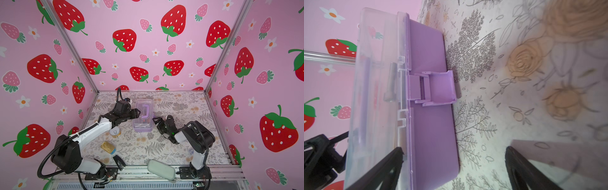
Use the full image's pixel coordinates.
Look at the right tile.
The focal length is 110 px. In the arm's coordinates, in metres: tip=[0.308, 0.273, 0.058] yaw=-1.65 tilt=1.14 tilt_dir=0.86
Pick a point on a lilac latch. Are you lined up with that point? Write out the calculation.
Lilac latch: at (435, 87)
Spot straight below the gripper: (488, 143)
Gap right in the picture ≈ -0.067 m
Gap up in the picture ≈ 0.065 m
Picture right, in the arm's axes = (cos(yaw), sin(yaw)) = (cos(-1.65), sin(-1.65)) = (-0.079, -0.997)
Picture up, in the arm's axes = (-sin(yaw), cos(yaw)) = (0.997, -0.079)
Move = gap right · picture right + gap up · picture up = -0.067 · (-0.079, -0.997) + 0.065 · (0.997, -0.079) = (0.070, 0.062) m
Target = tip + move = (0.308, 0.273) + (0.070, 0.062) = (0.378, 0.335) m
Length of the move = √(0.070² + 0.062²) = 0.094 m
Lined up (within 0.02 m)? 0.094 ≥ 0.02, so no
